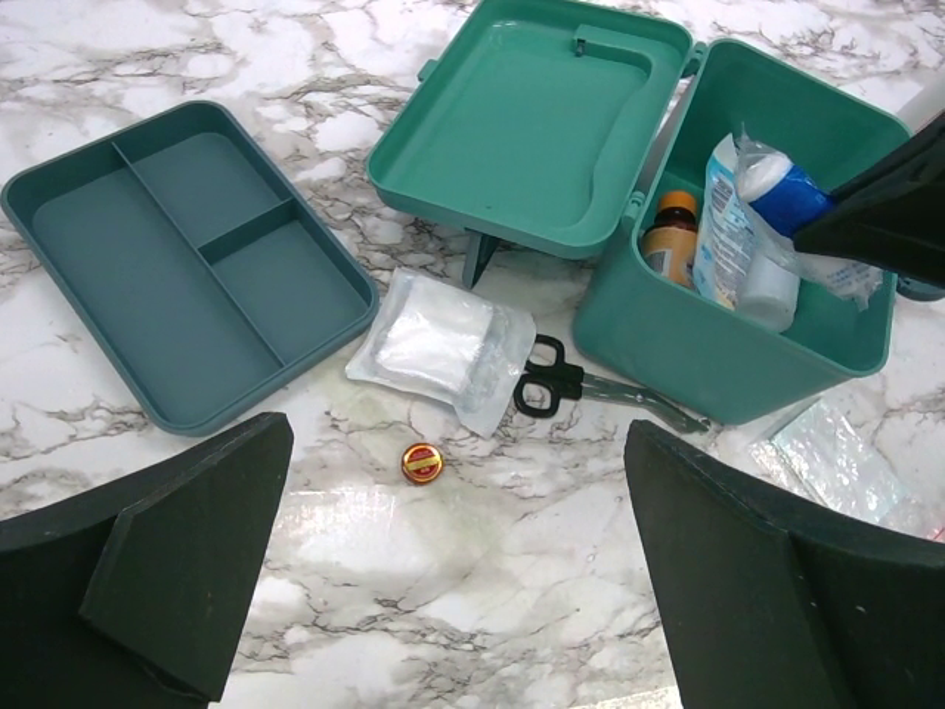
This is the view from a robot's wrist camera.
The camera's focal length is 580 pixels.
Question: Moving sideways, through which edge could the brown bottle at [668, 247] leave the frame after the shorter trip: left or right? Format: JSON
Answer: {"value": "right"}

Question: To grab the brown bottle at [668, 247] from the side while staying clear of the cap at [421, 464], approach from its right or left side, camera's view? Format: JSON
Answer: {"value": "right"}

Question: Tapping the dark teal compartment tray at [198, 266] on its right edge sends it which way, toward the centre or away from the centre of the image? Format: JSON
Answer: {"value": "away from the centre"}

